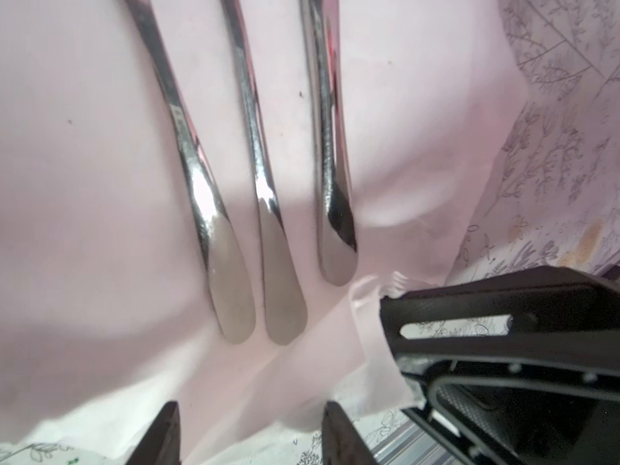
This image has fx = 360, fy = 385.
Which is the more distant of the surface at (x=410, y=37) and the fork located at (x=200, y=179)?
The surface at (x=410, y=37) is further.
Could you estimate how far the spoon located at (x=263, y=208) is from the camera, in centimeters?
I'd say 11.2 centimeters.
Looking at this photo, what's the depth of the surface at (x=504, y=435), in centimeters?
11.3 centimeters or so.
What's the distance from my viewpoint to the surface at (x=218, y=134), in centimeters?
9.5 centimeters or so.
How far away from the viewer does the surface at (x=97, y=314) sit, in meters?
It's about 0.091 meters away.
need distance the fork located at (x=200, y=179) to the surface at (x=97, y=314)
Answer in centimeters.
4.4 centimeters
